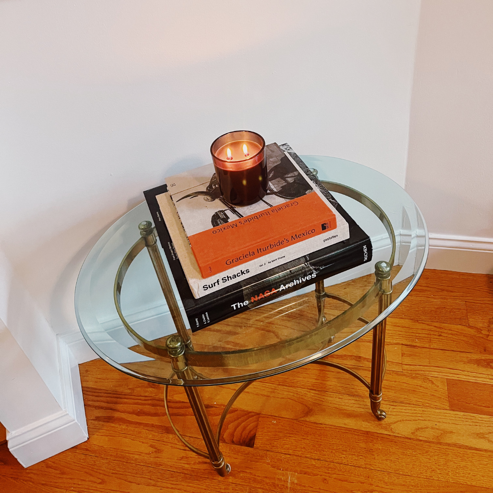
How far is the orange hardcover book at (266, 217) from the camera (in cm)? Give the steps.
Edge pixels: (188, 239), (319, 188)
Actual span ≈ 21.6 cm
Span in pixels = √((319 − 188)² + (239 − 188)²) = 141 px
Focal length ≈ 450 px
Distance = focal length × actual span ÷ span in pixels = 450 × 21.6 ÷ 141 = 68.9 cm
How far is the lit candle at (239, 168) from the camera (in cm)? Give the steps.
Edge pixels: (240, 130), (240, 205)
Actual span ≈ 12.0 cm
Span in pixels = 205 − 130 = 75 px
Distance = focal length × actual span ÷ span in pixels = 450 × 12.0 ÷ 75 = 72.0 cm
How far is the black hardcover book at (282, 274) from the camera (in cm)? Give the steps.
Edge pixels: (182, 302), (368, 236)
Actual span ≈ 28.9 cm
Span in pixels = √((368 − 182)² + (302 − 236)²) = 197 px
Distance = focal length × actual span ÷ span in pixels = 450 × 28.9 ÷ 197 = 66.0 cm
